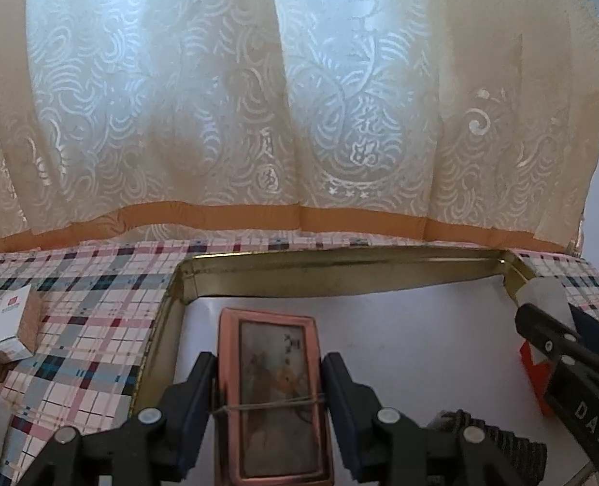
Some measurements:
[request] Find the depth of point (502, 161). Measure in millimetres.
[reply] 282 mm.
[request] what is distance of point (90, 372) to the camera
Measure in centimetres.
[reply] Approximately 15.4 cm.
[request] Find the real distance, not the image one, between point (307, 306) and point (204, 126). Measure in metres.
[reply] It comes to 0.196 m.
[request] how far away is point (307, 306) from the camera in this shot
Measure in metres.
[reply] Somewhere near 0.214 m.
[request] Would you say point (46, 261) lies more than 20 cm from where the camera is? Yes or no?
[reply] yes
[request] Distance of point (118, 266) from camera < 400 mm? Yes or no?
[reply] yes
